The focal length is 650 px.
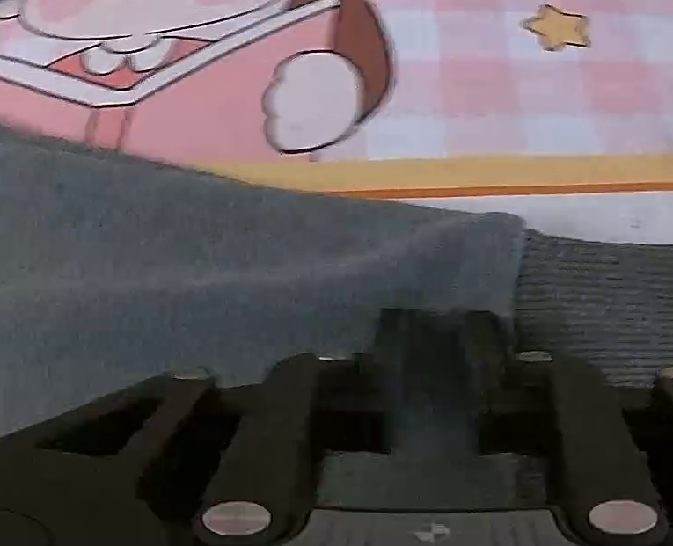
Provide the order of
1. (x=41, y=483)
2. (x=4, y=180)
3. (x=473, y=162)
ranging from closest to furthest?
(x=41, y=483) < (x=4, y=180) < (x=473, y=162)

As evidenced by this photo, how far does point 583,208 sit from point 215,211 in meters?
0.108

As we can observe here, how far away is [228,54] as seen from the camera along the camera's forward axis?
0.230 metres

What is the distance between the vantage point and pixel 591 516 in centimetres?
5.8

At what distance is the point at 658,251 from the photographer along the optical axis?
15.5 centimetres

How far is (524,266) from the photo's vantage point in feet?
0.506

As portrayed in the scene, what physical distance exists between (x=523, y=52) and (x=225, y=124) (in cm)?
10.8

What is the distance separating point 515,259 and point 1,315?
0.439 ft

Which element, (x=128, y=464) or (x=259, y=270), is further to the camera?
(x=259, y=270)

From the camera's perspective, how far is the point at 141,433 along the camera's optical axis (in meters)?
0.077

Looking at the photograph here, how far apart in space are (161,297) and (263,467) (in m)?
0.097

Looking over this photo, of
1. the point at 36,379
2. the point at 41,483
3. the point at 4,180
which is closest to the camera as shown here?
the point at 41,483

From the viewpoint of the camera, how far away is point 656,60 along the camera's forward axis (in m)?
0.214

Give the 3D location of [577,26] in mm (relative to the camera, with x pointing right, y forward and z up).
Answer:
(90, 224, 92)

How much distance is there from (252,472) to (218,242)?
10.4 centimetres

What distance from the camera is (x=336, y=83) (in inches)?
8.62

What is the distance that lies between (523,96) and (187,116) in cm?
11.5

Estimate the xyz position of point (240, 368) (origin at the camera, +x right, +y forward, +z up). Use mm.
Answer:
(-23, 156, -23)

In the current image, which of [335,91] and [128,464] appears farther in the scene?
[335,91]

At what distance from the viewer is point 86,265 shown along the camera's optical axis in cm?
16.8

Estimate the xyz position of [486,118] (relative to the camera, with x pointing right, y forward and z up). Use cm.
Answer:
(4.9, 20.8, 5.0)

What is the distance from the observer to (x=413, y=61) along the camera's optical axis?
8.70 inches
